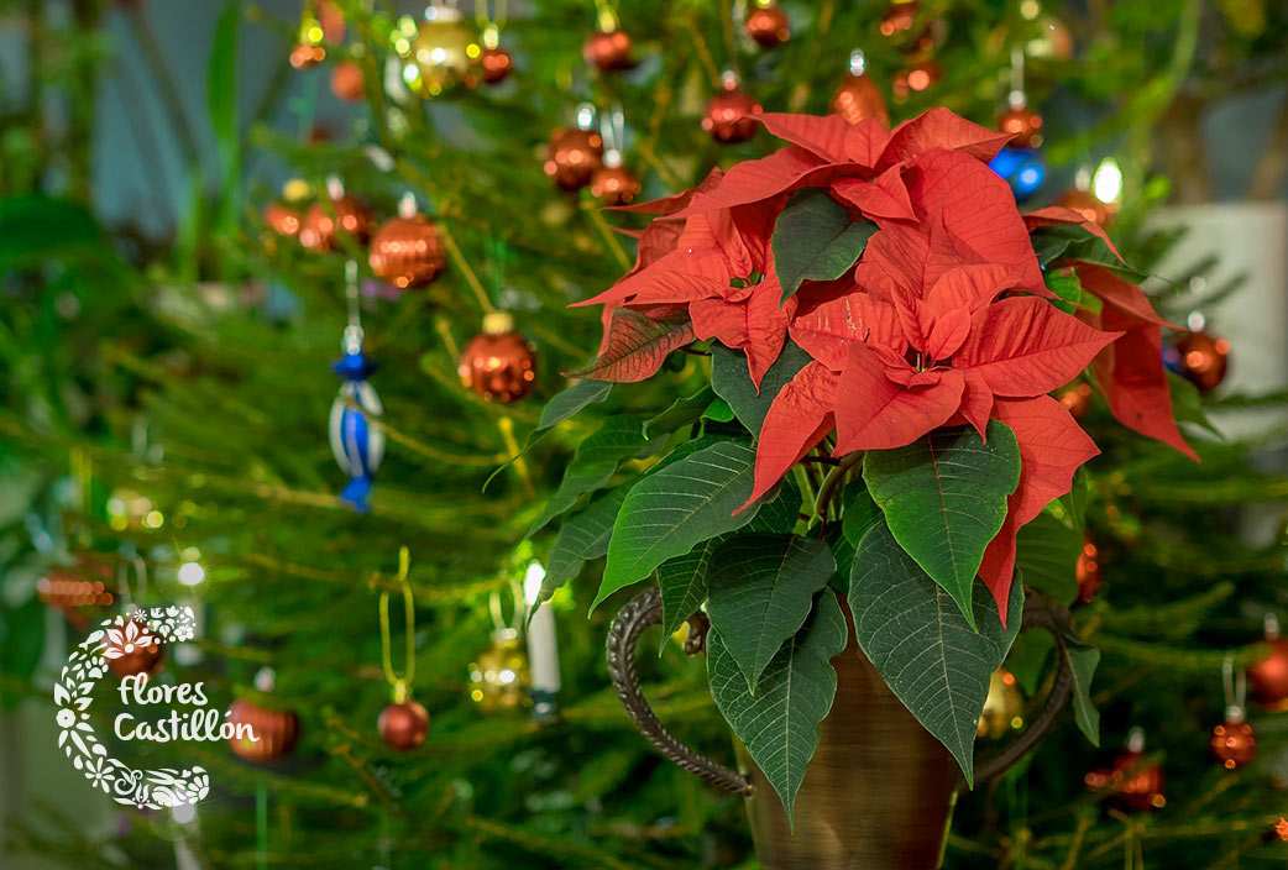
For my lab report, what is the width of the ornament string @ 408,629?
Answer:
Approximately 21 mm.
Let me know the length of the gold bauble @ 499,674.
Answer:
That's around 55 mm.
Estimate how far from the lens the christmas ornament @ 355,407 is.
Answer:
Somewhere near 990 mm.
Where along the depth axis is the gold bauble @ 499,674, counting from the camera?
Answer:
Approximately 991 mm.
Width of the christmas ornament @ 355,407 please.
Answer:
I'd put it at 31 mm.
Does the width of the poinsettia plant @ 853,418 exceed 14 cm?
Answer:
yes
